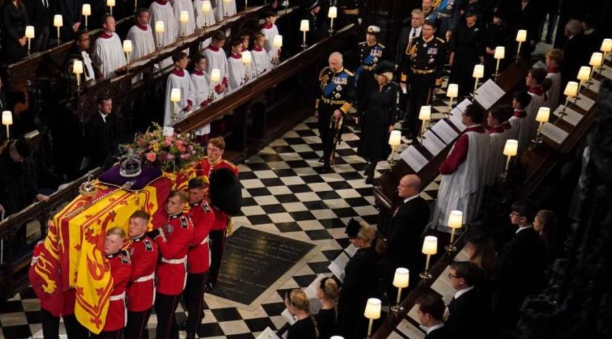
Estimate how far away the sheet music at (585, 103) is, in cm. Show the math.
Edge pixels: (577, 95), (593, 104)
True span: about 24.9 cm
Span in the image = sqrt((593 - 577)^2 + (104 - 95)^2) = 18 px
Focal length: about 1000 px
Distance = focal length * true span / span in the image = 1000 * 24.9 / 18 = 1383.3 cm
